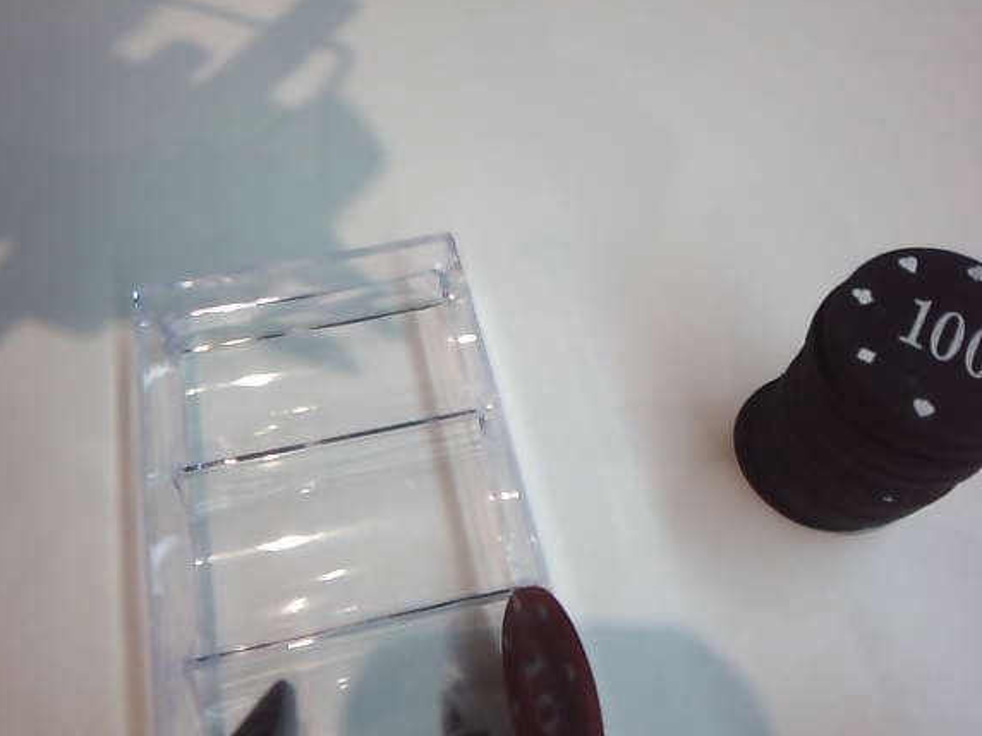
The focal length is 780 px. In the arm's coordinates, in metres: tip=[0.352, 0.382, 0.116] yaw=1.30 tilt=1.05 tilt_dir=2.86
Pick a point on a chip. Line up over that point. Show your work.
Chip: at (551, 704)
Spot straight below the gripper: (389, 728)
Error right in the image ≈ 0.029 m
Error up in the image ≈ 0.003 m
Image right, in the arm's axes = (cos(yaw), sin(yaw)) = (cos(1.30), sin(1.30)) = (0.267, 0.964)
Image up, in the arm's axes = (-sin(yaw), cos(yaw)) = (-0.964, 0.267)
Move = error right · image right + error up · image up = 0.029 · (0.267, 0.964) + 0.003 · (-0.964, 0.267) = (0.005, 0.029) m
New position = tip + move = (0.352, 0.382) + (0.005, 0.029) = (0.357, 0.411) m
Distance to move = √(0.005² + 0.029²) = 0.029 m
Lined up before the move (within 0.02 m)? 0.029 ≥ 0.02, so no
